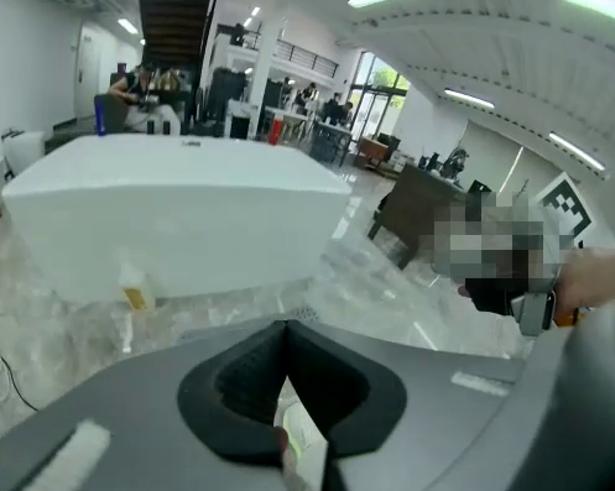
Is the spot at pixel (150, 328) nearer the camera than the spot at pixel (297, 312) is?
Yes.
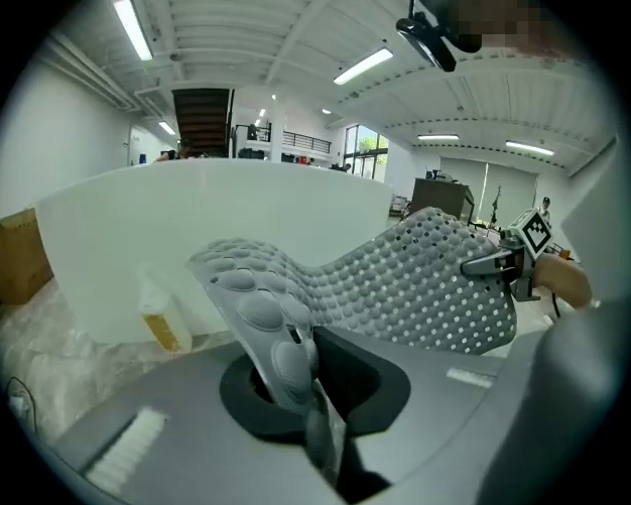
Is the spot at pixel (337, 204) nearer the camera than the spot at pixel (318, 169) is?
No.
